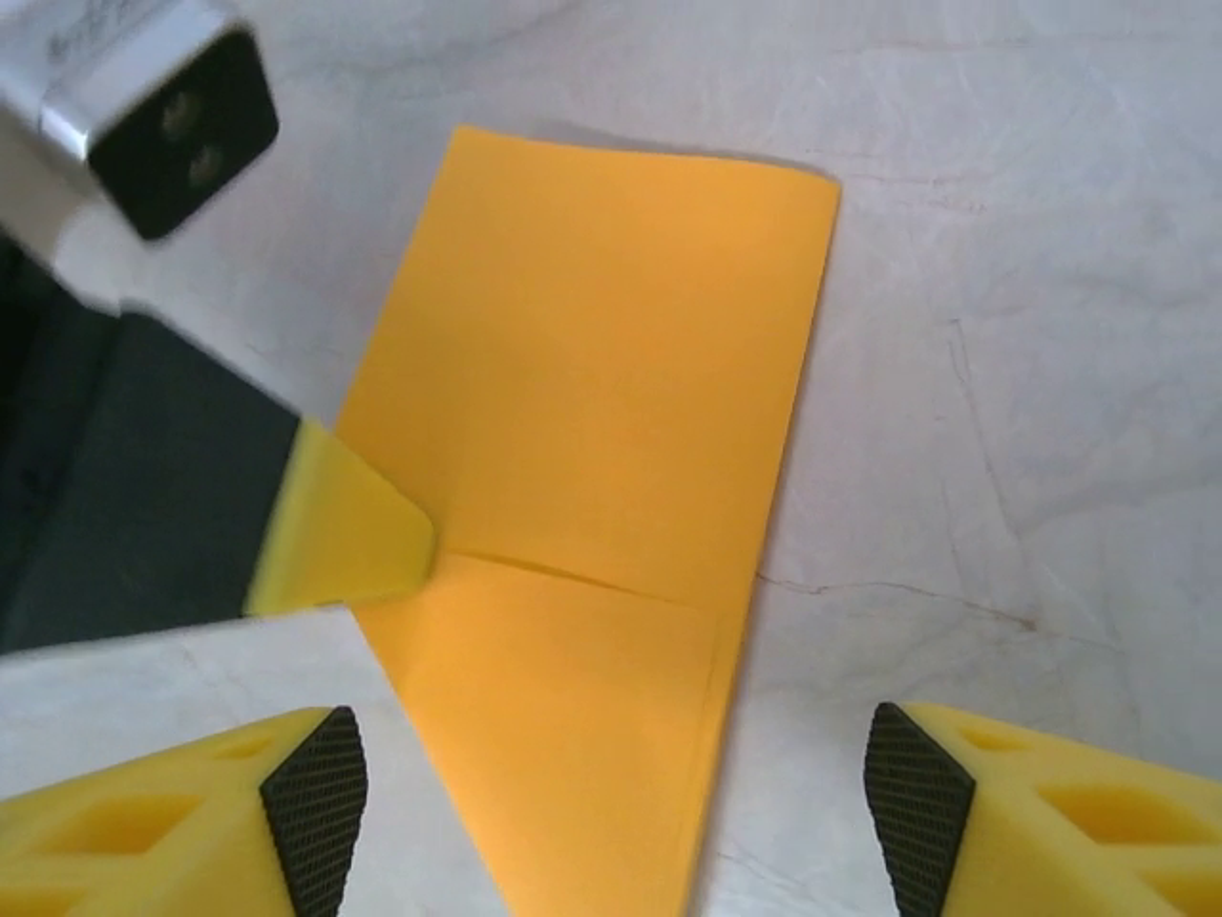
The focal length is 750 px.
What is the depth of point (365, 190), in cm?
25.1
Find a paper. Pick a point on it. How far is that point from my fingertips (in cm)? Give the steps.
Where the fingertips would meet: pixel (614, 744), depth ~ 9.3 cm
Paper: pixel (575, 386), depth ~ 17.5 cm
Forward = object depth - fingertip depth = 17.5 - 9.3 = 8.2 cm
Right of the fingertips ~ -0.8 cm
Down from the fingertips ~ -5.2 cm
Total distance = sqrt(forward**2 + right**2 + down**2) = sqrt(8.2**2 + (-0.8)**2 + (-5.2)**2) = 9.7 cm
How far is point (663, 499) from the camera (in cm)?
16.3
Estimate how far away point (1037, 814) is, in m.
0.063
